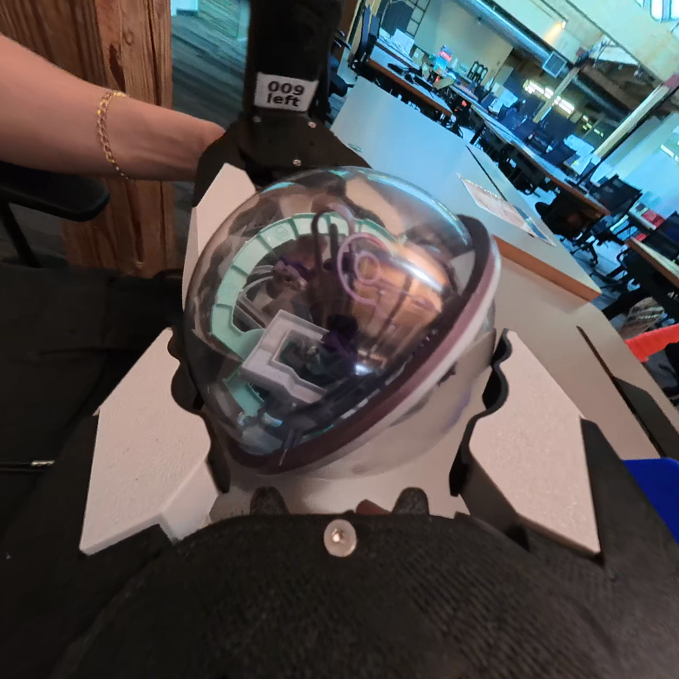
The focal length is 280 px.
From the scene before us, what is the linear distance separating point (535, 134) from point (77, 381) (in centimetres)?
622.8

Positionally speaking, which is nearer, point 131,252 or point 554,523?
point 554,523

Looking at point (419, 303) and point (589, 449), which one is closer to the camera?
point (589, 449)

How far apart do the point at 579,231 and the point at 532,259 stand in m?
3.42

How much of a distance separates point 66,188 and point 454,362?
41.6 cm

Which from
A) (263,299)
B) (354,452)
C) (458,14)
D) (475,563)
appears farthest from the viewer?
(458,14)

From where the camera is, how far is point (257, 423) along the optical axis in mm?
108

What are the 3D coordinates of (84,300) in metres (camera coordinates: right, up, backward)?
(-0.230, 0.035, -0.257)

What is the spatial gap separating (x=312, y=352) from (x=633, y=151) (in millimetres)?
7770

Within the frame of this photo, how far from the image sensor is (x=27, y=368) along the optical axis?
210mm

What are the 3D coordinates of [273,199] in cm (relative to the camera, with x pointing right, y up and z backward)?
(-3.1, 6.6, -13.3)

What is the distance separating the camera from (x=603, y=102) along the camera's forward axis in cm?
486.3

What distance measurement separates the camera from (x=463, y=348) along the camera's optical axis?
3.72 inches

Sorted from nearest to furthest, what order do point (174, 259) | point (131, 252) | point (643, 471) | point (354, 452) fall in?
point (354, 452) < point (643, 471) < point (131, 252) < point (174, 259)

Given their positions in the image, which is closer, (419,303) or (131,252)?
(419,303)

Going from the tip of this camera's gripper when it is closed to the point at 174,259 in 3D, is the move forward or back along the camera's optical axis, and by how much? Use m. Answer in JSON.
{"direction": "forward", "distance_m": 0.738}

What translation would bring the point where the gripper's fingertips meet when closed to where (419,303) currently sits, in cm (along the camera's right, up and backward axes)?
(3.0, -0.1, 4.7)

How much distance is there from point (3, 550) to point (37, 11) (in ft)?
2.34

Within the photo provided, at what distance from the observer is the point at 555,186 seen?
2.66 meters

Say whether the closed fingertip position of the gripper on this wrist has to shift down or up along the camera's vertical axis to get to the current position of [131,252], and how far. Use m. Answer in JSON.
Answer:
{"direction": "up", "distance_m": 0.197}

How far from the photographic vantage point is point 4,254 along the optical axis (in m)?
0.92

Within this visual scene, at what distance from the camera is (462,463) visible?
0.231 feet

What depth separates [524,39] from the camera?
15.601 feet

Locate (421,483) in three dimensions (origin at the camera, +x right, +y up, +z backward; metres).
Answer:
(0.063, -0.110, -0.218)

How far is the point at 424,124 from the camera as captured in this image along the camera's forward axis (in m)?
1.22

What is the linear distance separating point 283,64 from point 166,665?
0.811ft

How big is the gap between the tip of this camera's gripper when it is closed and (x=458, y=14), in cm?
714.9
